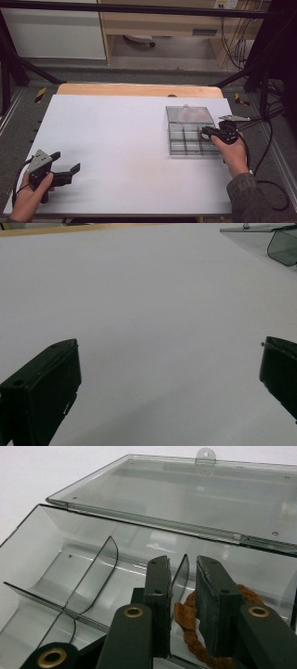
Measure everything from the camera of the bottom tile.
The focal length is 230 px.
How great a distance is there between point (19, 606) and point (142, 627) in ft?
0.52

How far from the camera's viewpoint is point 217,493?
0.664 feet

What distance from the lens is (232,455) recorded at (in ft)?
0.75

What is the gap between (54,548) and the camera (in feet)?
0.67

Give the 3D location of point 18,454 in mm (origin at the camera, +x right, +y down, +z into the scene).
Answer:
(-193, -154, 355)

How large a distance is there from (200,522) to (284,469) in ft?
0.30

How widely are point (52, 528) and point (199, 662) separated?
0.498 ft

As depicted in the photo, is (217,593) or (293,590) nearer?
(217,593)

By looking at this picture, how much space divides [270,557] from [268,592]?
0.04m

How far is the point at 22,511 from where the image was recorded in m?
0.26

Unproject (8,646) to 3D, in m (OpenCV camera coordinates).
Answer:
(-0.099, 0.063, 0.168)

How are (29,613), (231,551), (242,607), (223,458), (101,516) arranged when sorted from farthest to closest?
(223,458) > (29,613) > (101,516) > (231,551) > (242,607)

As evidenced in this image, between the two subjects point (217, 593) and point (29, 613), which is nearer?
point (217, 593)

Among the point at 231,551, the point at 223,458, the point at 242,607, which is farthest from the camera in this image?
the point at 223,458

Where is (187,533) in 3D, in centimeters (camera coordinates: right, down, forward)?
(2.3, -1.4, 13.1)

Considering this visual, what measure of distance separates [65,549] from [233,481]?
162 millimetres

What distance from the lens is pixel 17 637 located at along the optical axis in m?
0.17

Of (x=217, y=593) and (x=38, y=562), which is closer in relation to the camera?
(x=217, y=593)

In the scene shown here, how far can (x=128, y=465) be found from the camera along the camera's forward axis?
26.4 cm

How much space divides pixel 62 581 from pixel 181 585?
0.329ft

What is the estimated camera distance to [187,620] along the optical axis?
0.13 meters

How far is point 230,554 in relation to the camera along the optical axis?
0.421 ft

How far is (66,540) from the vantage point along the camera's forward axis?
0.686 ft
